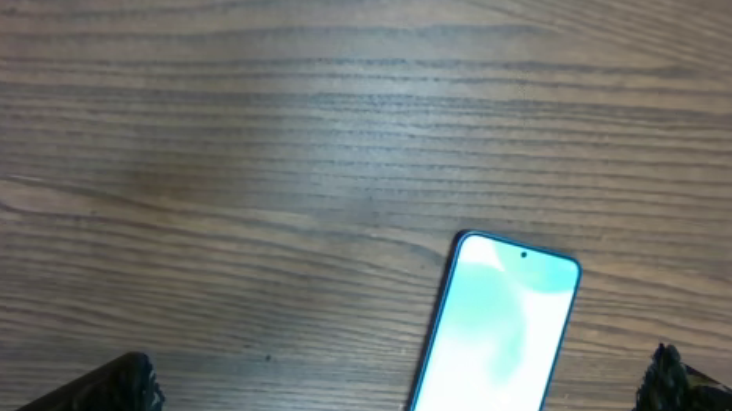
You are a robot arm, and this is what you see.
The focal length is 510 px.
[INFO] depth of pixel (646,55): 0.28 m
[INFO] pixel (533,248) to pixel (646,55) dist: 0.13 m
[INFO] spatial distance pixel (577,247) to pixel (99,262): 0.24 m
[INFO] pixel (99,262) compared to pixel (577,247), nearer: pixel (99,262)
[INFO] deeper of pixel (623,138) and pixel (141,392): pixel (623,138)
[INFO] dist pixel (141,392) to pixel (439,101): 0.20 m
[INFO] pixel (533,248) distance from lens: 0.27 m
[INFO] pixel (439,101) depth: 0.26 m
